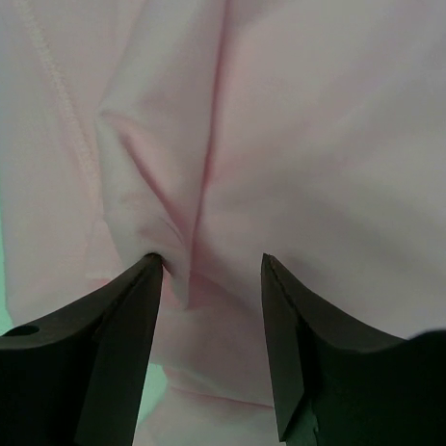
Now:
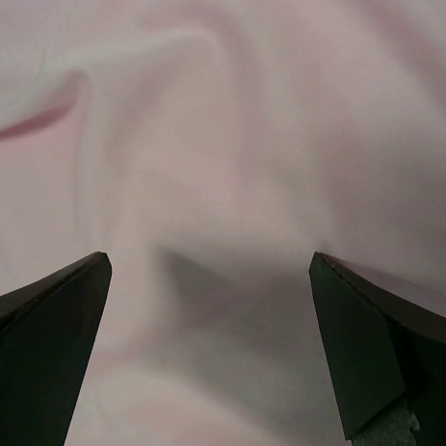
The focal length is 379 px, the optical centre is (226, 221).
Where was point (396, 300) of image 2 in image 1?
on the gripper
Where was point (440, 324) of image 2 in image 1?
on the gripper
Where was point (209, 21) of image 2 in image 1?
out of view
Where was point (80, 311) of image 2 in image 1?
on the gripper
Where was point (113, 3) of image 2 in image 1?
out of view
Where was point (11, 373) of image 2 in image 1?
on the gripper
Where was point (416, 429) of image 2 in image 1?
on the gripper
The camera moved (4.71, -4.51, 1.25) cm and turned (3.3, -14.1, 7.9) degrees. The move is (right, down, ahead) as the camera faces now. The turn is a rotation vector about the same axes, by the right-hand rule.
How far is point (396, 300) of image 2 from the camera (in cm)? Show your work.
In image 1: it moves with the camera, so can't triangulate
Depth by eye ≈ 9.8 cm
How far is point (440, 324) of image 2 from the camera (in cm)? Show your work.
In image 1: it moves with the camera, so can't triangulate
Depth by eye ≈ 8.2 cm
